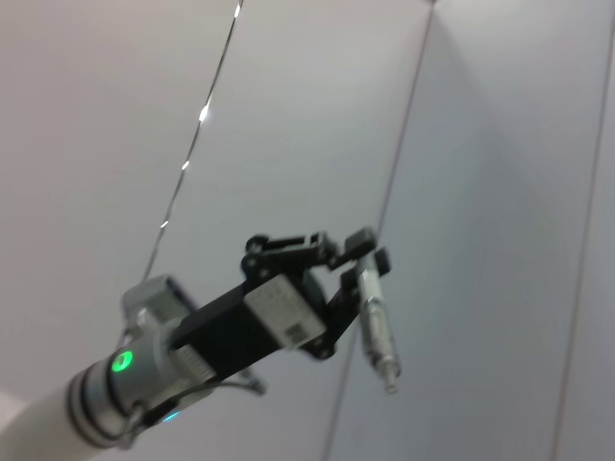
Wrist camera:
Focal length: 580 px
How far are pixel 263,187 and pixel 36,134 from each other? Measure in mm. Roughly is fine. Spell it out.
three hundred forty-two millimetres
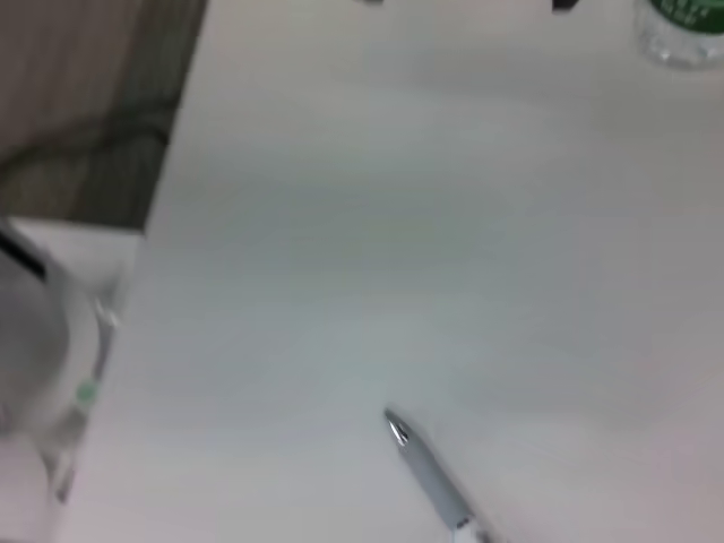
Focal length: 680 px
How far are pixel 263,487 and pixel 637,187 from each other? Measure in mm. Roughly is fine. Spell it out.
two hundred twenty-nine millimetres
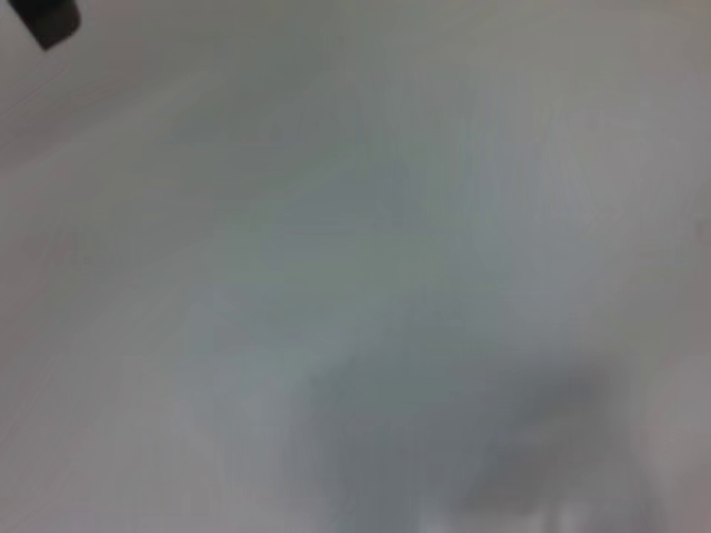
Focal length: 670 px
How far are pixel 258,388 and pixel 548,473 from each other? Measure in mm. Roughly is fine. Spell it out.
eighty-six millimetres
